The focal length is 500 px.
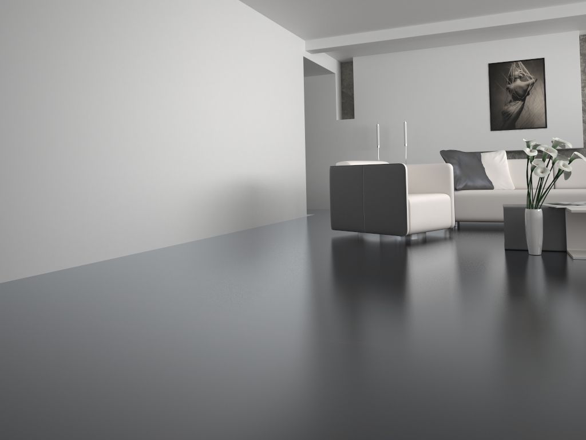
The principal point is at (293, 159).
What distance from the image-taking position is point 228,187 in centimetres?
517

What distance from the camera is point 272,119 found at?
6.17m

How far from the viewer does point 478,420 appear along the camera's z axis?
117cm

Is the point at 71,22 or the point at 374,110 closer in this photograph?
the point at 71,22

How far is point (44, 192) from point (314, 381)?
2.42 meters

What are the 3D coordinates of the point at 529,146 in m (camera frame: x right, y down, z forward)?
(1.62, -0.09, 3.45)

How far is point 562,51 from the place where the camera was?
7076 mm

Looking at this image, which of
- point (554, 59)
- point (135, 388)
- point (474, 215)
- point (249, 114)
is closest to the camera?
point (135, 388)

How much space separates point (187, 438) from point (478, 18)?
6.23 meters

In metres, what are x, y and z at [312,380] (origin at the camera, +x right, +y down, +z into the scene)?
(0.05, 0.62, 1.41)

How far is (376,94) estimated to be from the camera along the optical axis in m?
8.13

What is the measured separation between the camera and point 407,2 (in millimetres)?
5677

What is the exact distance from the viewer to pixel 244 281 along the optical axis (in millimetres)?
2785

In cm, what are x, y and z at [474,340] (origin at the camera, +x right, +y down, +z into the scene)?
(62, 62, 172)

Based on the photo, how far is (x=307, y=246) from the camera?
162 inches

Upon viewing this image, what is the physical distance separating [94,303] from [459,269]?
201 centimetres

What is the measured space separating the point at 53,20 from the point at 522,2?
16.2 feet

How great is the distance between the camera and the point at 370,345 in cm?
169

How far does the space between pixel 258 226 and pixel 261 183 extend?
1.65 ft

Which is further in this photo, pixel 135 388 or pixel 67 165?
pixel 67 165

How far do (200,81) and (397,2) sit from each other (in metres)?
2.47

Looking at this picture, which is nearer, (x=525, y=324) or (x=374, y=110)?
(x=525, y=324)

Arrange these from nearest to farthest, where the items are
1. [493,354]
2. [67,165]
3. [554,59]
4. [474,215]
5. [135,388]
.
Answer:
[135,388] → [493,354] → [67,165] → [474,215] → [554,59]
